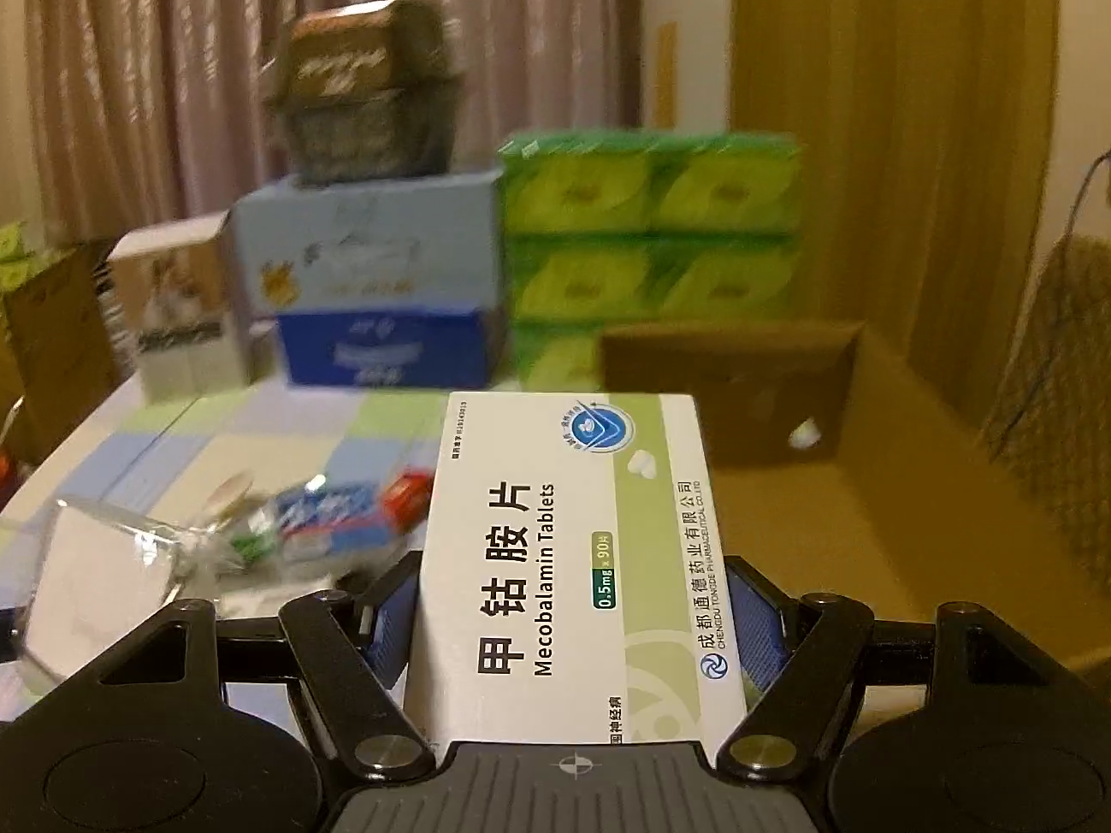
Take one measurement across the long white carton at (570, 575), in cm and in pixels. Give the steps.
True size ≈ 6.2 cm
Edge pixels: (421, 574), (725, 578)
Size in pixels = √((725 - 421)² + (578 - 574)²) = 304 px
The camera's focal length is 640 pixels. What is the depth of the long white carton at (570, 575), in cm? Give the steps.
Distance from the camera = focal length × true size / size in pixels = 640 × 6.2 / 304 = 13.1 cm
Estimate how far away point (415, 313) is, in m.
0.608
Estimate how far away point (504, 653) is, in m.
0.115
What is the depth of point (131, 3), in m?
1.147
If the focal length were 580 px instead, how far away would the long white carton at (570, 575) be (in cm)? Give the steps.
Distance from the camera = focal length × true size / size in pixels = 580 × 6.2 / 304 = 11.8 cm
